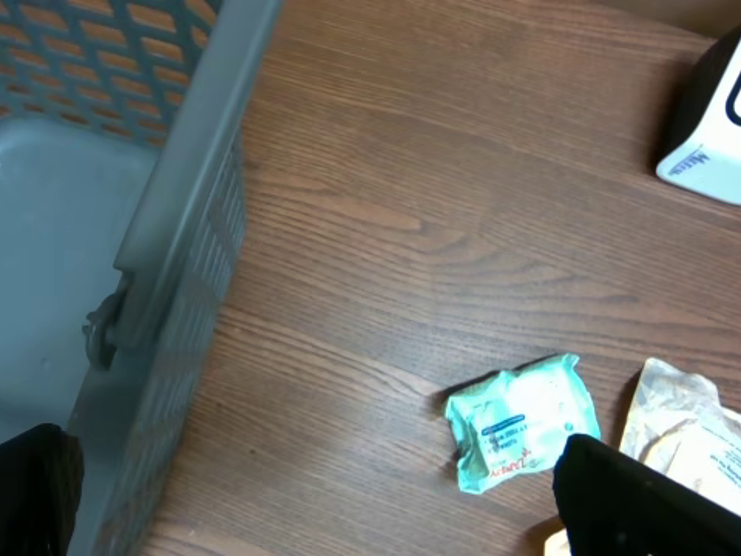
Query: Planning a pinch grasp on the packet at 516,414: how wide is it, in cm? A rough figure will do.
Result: Best guess: 7 cm.
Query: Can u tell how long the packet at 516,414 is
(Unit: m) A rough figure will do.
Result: Somewhere around 0.10 m.
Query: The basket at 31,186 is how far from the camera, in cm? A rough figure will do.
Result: Somewhere near 40 cm.
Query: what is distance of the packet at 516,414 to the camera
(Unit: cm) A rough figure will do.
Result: Approximately 37 cm.
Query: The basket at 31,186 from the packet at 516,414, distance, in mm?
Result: ~414 mm
